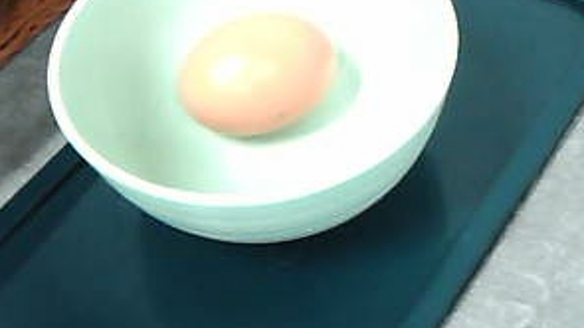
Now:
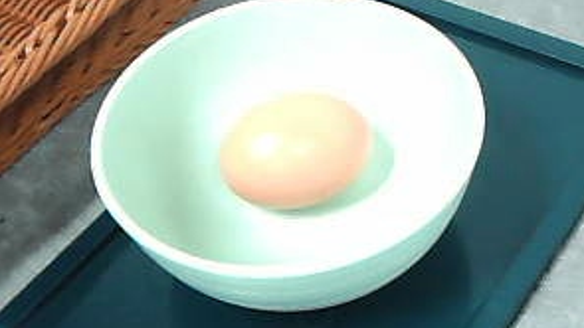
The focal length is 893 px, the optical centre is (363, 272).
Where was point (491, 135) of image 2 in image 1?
[465, 60]
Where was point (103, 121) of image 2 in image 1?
[60, 45]
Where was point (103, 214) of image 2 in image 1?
[66, 147]
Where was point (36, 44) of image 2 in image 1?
out of view
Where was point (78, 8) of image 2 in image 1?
out of view
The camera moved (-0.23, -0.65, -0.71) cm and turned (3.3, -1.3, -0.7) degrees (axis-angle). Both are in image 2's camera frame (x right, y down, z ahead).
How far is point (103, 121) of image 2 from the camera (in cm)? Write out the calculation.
Match in image 1: (60, 45)
Lens distortion: small
Corrected for the turn = (60, 45) rotated by (-3.3, 1.3, 0.7) degrees = (89, 97)
Shift in y = 97 − 121 = -24 px
Pixels from centre = 97 − 272 = -175 px
Depth = (focal length × move down − pixels from centre × move ahead) ÷ shift = (893 × (-0.65) − (-175) × (-0.71)) ÷ (-24) = (-580.45 − 124.25) ÷ (-24) = -704.7 ÷ (-24) = 29.4 cm
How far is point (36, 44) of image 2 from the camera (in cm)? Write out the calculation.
Match in image 1: out of view, so can't triangulate
Estimated depth ≈ 33.7 cm
